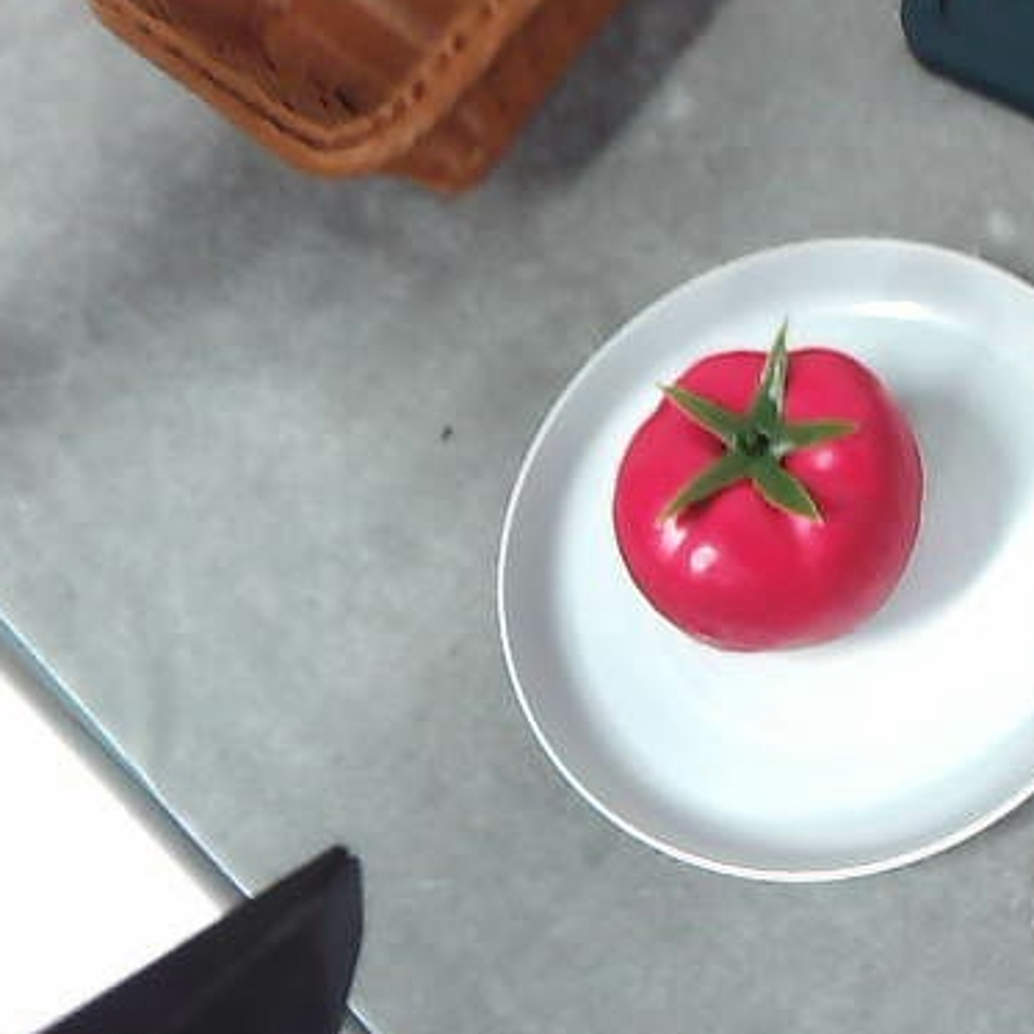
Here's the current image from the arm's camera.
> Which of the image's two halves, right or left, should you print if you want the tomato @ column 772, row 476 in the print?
Right
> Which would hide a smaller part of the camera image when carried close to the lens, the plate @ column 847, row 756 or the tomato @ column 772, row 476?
The tomato
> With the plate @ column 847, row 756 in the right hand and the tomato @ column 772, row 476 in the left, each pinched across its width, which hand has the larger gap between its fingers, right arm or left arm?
Right arm
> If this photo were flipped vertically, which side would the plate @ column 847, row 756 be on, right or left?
Right
